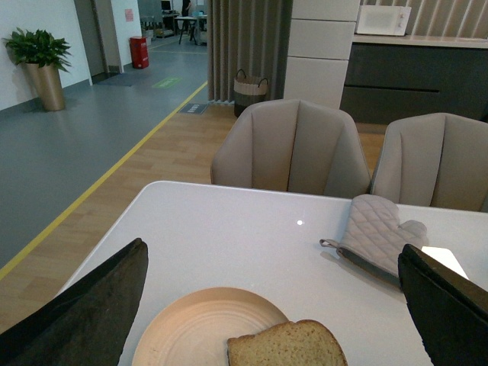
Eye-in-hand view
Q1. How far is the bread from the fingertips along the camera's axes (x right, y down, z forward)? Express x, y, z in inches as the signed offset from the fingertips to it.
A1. [2.0, 7.2, 11.3]

